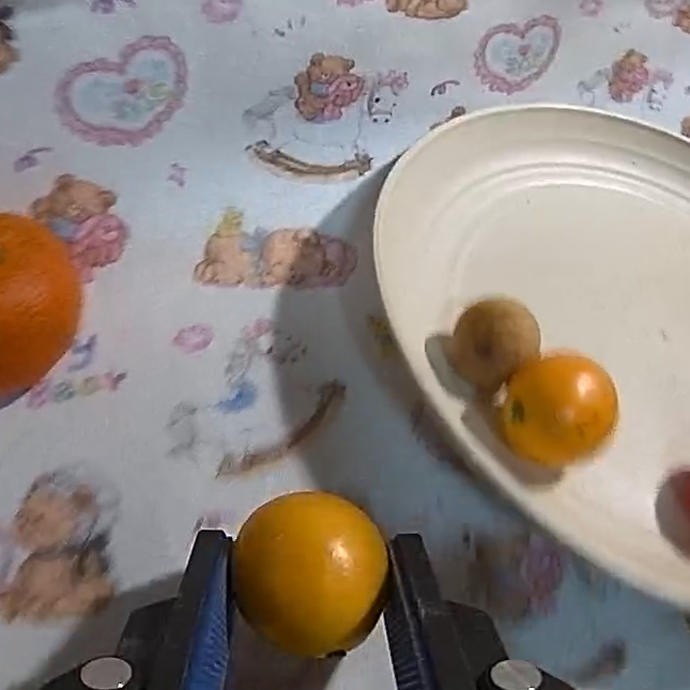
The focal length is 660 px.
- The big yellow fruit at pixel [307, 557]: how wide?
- 2.7 centimetres
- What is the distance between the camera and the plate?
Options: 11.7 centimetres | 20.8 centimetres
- 20.8 centimetres
